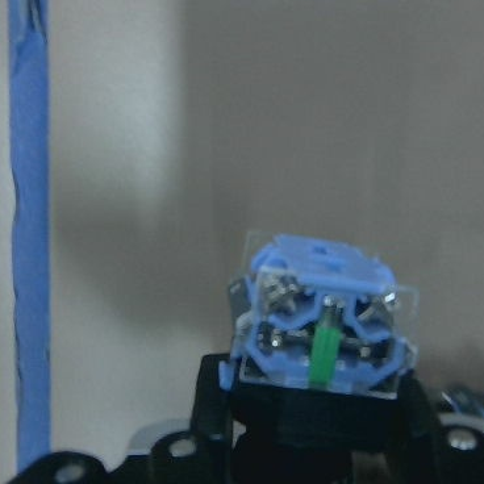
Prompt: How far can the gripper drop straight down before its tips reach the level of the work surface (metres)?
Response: 0.019

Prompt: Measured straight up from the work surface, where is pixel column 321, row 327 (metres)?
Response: 0.050

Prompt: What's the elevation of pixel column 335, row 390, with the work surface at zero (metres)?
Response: 0.052

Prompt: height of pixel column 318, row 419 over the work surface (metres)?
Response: 0.052

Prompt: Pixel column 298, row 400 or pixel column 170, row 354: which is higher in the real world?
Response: pixel column 298, row 400

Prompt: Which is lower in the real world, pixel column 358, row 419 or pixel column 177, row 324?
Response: pixel column 177, row 324

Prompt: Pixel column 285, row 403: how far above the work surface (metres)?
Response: 0.051

